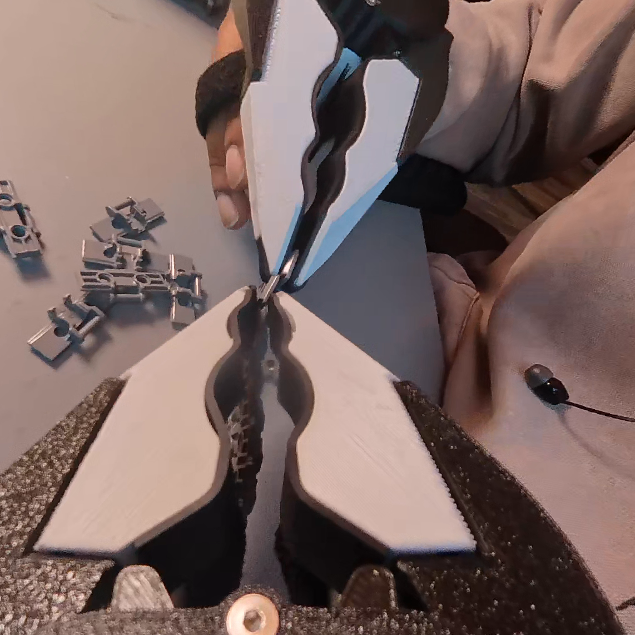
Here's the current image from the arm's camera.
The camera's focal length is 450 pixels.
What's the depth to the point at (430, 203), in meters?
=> 0.376 m.
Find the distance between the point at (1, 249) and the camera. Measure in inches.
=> 6.6 in.
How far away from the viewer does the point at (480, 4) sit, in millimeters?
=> 347 mm.
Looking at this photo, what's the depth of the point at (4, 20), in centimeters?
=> 22.6 cm.
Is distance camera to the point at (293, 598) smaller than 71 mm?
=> No.
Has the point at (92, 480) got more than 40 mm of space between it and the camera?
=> Yes.
